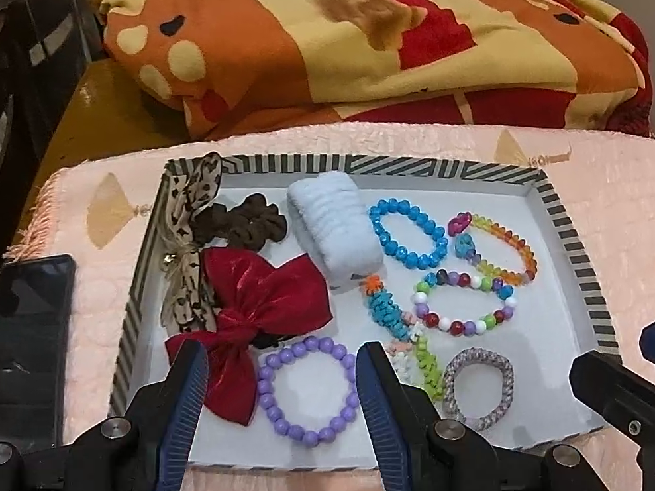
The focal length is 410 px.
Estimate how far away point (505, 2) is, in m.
0.35
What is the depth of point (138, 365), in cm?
24.0
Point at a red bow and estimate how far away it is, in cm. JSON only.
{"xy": [262, 317], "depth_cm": 24.2}
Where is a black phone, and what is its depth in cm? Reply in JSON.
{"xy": [27, 346], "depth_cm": 25.2}
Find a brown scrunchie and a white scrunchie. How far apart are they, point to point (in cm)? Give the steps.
Brown scrunchie: pixel (242, 228), depth ≈ 28.5 cm
White scrunchie: pixel (335, 230), depth ≈ 26.8 cm
Difference in the image plane ≈ 6.3 cm
Depth difference = 28.5 - 26.8 = 1.7 cm
Straight-line distance = √(difference in the image plane² + depth difference²) = √(6.3² + 1.7²) = 6.5 cm
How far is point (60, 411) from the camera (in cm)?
23.1
